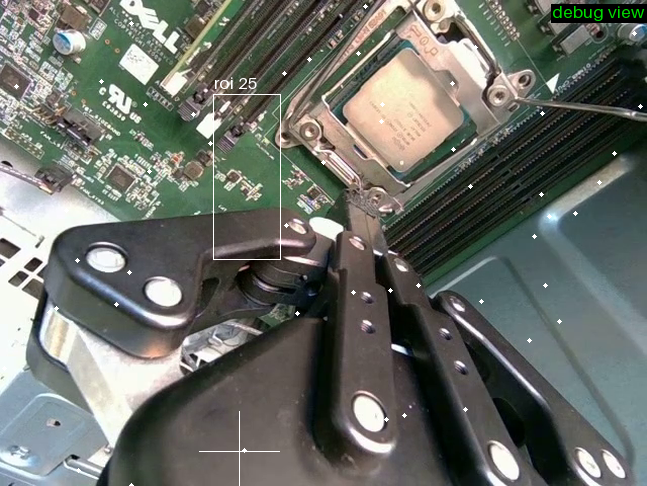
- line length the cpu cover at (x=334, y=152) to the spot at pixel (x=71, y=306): 14 cm
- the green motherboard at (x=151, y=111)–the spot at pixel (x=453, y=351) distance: 17 cm
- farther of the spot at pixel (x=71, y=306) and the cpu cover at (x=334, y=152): the cpu cover at (x=334, y=152)
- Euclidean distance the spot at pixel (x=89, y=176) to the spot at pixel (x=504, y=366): 20 cm
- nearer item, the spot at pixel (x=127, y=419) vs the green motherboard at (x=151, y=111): the spot at pixel (x=127, y=419)
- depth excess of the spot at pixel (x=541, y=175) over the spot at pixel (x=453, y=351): 11 cm
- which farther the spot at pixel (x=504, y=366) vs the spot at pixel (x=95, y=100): the spot at pixel (x=95, y=100)
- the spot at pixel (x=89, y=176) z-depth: 20 cm
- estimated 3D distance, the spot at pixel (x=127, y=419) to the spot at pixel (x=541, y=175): 20 cm
